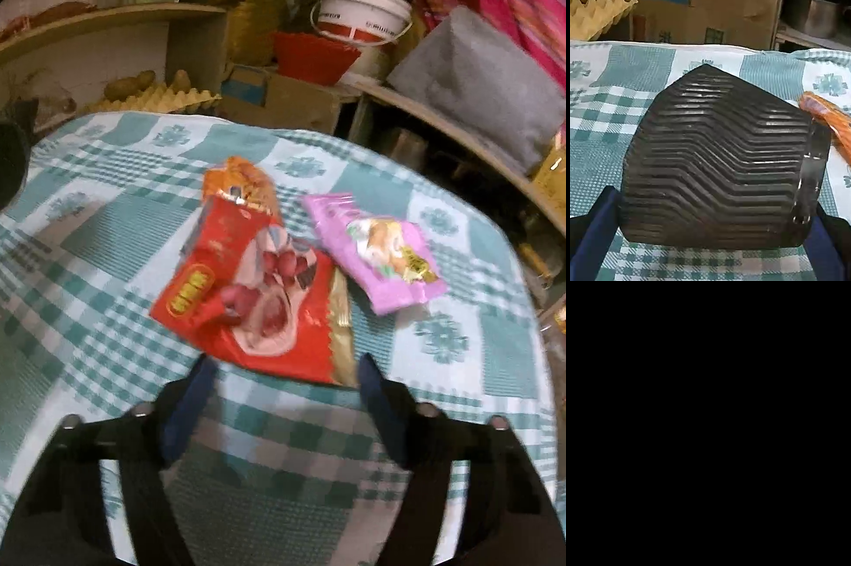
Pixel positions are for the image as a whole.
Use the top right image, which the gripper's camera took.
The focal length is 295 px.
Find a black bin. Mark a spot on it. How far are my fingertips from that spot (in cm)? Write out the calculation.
Where the fingertips would meet: pixel (704, 192), depth ≈ 13.1 cm
Black bin: pixel (720, 168), depth ≈ 10.0 cm
Ahead = object depth - fingertip depth = 10.0 - 13.1 = -3.1 cm
Right of the fingertips ≈ 0.5 cm
Down from the fingertips ≈ -1.7 cm
Distance = √(ahead² + right² + down²) = √((-3.1)² + 0.5² + (-1.7)²) = 3.6 cm
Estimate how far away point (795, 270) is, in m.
0.171
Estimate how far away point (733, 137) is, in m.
0.102
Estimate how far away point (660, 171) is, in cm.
10.3
